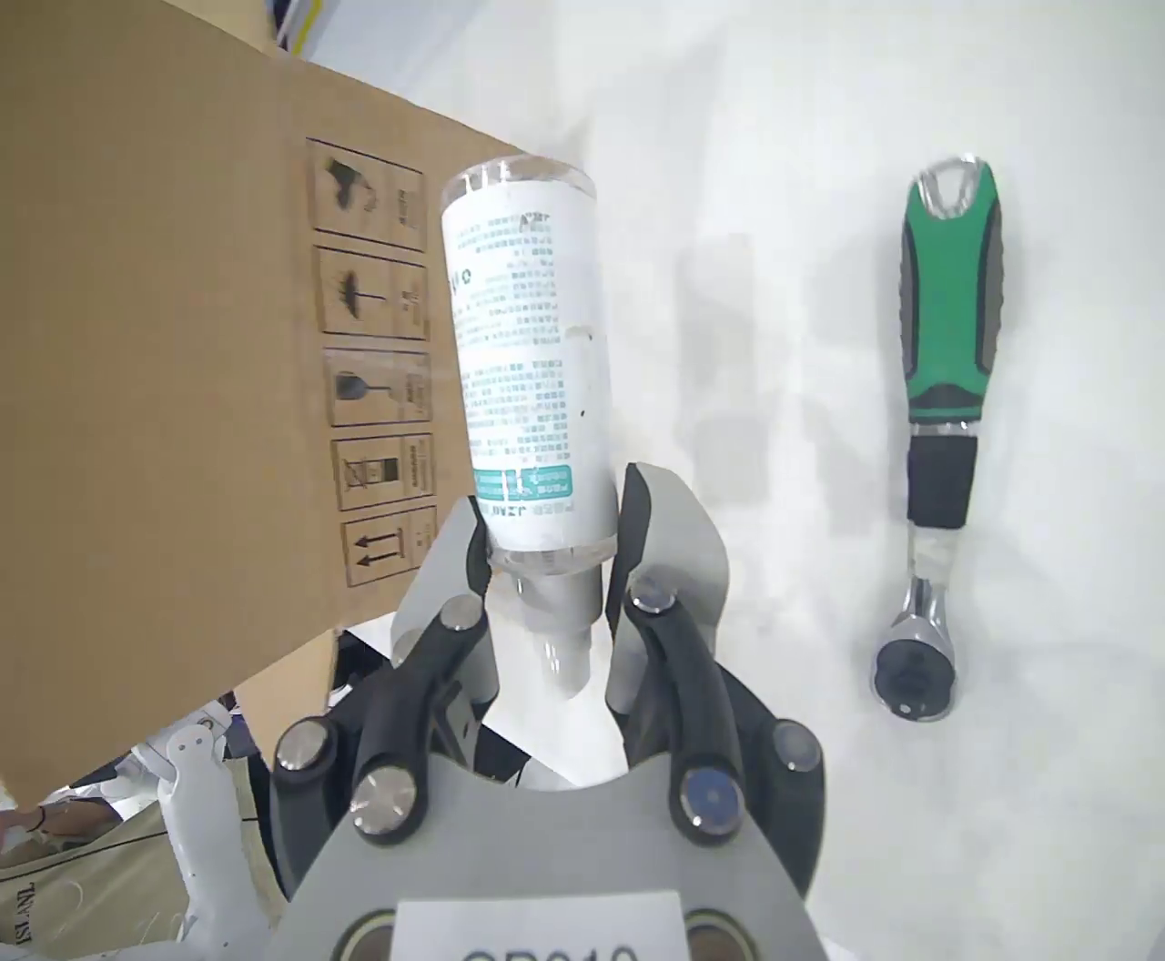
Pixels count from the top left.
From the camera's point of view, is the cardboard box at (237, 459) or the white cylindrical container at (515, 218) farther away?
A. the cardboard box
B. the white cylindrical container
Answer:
A
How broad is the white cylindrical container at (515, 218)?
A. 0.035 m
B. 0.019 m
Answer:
A
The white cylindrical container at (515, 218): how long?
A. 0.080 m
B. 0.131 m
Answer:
B
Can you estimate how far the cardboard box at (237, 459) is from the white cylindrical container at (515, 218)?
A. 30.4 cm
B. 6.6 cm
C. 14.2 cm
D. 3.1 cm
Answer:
C
